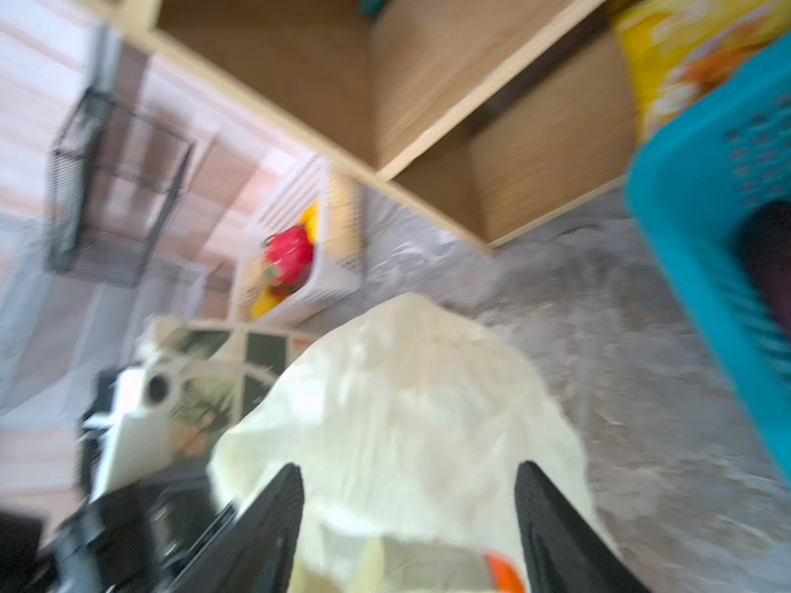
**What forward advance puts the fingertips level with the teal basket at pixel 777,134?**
121 millimetres

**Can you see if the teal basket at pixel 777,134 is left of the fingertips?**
no

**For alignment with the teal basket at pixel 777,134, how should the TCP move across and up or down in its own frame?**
192 millimetres right, 78 millimetres up

